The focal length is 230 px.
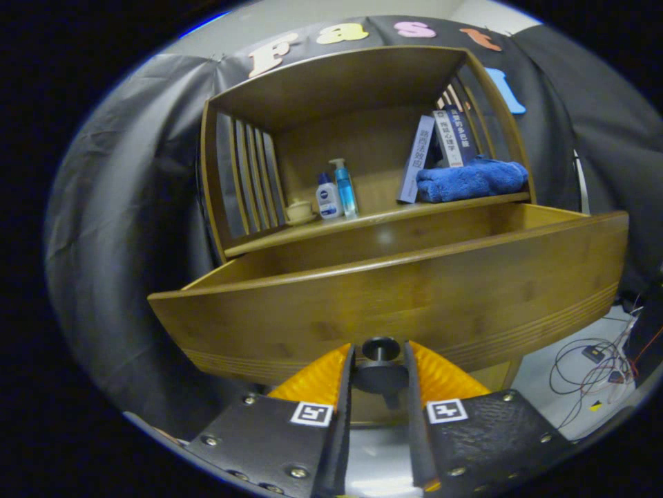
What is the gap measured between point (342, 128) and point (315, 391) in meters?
0.686

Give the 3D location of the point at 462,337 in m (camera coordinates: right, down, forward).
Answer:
(0.093, 0.076, 0.135)

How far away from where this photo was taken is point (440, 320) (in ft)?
0.441

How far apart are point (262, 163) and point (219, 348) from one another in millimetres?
522

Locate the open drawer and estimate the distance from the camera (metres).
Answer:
[389,304], 0.138 metres

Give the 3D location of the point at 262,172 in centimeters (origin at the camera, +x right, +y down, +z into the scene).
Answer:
(-19.0, -22.7, 54.9)

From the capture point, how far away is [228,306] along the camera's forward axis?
6.48 inches

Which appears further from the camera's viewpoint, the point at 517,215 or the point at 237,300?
the point at 517,215

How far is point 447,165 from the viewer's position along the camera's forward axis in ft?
1.369

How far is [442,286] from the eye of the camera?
0.129 m

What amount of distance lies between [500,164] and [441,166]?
244 mm

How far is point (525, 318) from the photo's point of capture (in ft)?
0.400

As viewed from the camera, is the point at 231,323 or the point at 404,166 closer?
the point at 231,323

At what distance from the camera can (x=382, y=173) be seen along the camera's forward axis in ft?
1.953

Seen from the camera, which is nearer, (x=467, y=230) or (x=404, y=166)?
(x=467, y=230)

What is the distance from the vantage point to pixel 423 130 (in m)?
0.397

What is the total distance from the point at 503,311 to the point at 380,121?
643mm

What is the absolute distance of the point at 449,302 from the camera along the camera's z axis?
13.1 cm
